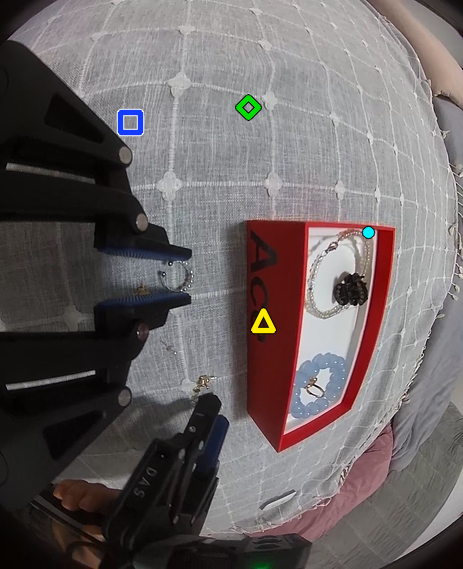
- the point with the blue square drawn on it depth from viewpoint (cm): 9.4
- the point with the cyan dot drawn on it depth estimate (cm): 13.1
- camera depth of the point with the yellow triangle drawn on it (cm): 13.4
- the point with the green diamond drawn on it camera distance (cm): 12.0
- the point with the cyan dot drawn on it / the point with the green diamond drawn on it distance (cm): 12.1
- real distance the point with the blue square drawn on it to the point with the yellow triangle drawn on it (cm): 14.7
